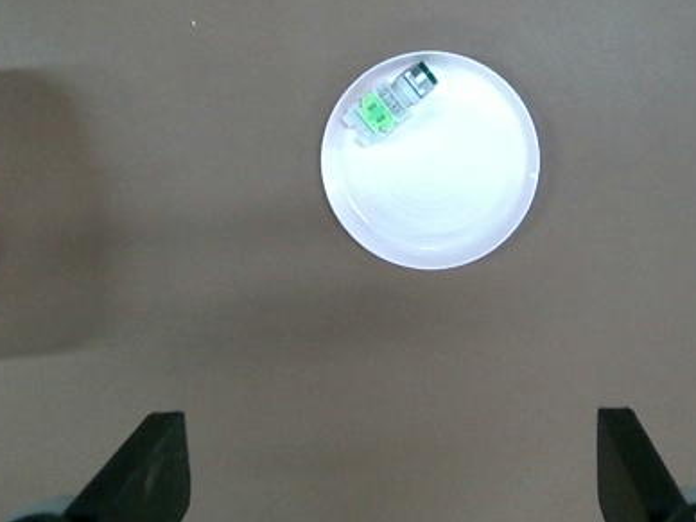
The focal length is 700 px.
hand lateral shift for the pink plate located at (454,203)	Right by 3 cm.
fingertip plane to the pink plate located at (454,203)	44 cm.
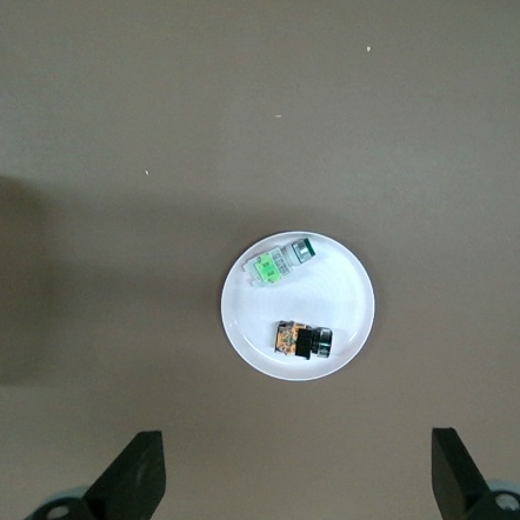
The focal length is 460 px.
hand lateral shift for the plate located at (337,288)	Right by 3 cm.
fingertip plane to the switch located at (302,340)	38 cm.
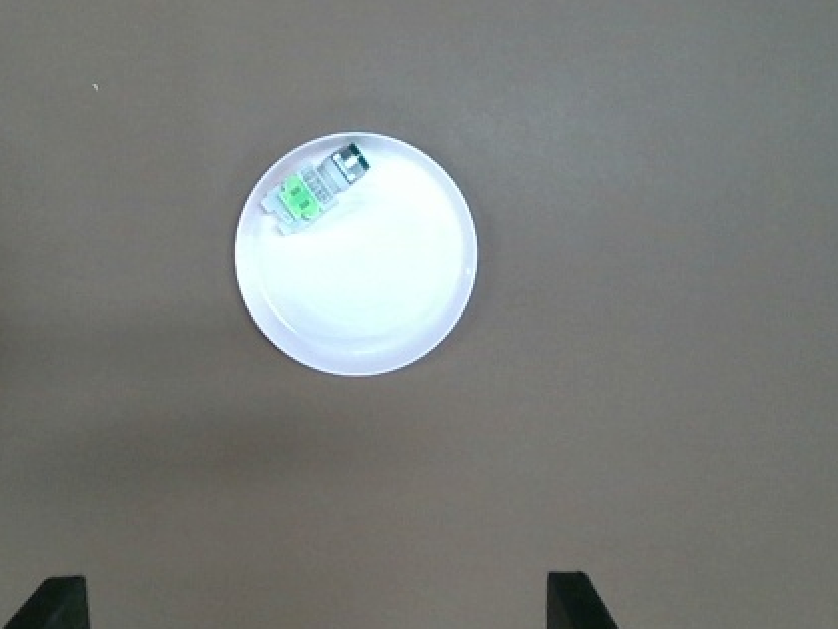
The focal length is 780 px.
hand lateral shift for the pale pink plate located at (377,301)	Right by 2 cm.
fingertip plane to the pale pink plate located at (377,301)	45 cm.
